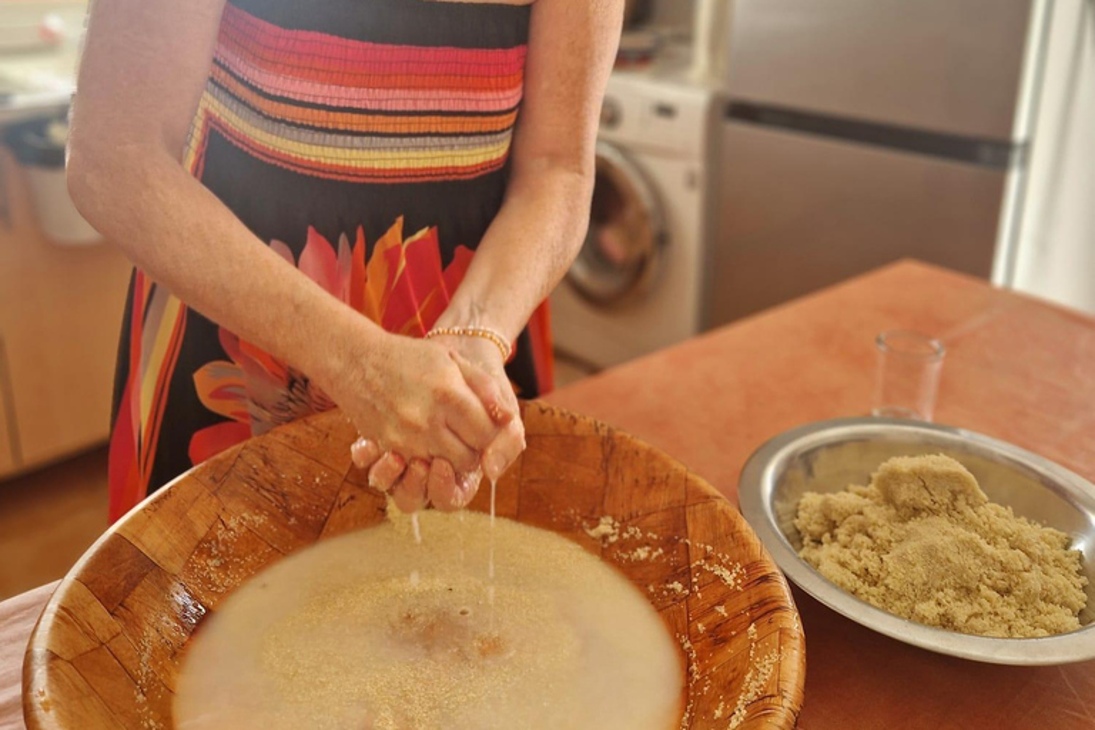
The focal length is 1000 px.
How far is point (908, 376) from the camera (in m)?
1.130
